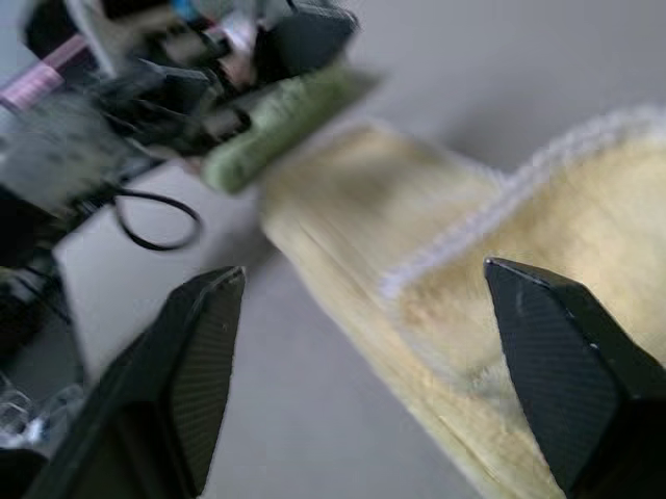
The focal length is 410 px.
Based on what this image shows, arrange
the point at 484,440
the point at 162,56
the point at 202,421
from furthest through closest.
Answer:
1. the point at 162,56
2. the point at 484,440
3. the point at 202,421

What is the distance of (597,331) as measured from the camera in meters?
0.07

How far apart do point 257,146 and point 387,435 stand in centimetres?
25.6

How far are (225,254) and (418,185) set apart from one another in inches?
5.55

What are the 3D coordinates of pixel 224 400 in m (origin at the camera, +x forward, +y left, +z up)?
(0.080, 0.020, -0.030)

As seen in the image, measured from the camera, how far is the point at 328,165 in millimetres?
266

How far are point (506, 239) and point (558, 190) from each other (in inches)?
1.05

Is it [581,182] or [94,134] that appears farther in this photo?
[94,134]

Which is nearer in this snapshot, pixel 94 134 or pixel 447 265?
pixel 447 265

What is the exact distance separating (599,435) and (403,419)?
0.10 meters

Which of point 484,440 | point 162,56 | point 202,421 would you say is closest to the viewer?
point 202,421

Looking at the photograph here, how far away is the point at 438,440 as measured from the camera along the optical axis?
0.14 m

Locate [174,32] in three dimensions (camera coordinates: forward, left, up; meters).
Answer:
(0.201, 0.076, 0.107)

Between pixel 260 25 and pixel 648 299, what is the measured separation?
0.20 m

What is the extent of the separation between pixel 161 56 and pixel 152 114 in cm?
3.1

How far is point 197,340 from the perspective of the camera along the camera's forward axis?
0.07 m

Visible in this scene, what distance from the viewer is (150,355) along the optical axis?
0.06m

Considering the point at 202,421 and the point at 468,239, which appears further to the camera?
the point at 468,239

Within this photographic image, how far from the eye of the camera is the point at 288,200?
0.26 m

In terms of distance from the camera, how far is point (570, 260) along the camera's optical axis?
14.2 cm

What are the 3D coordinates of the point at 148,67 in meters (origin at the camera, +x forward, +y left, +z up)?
(0.193, 0.085, 0.086)

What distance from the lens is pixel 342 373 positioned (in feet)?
0.58

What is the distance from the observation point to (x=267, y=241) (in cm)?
26.8
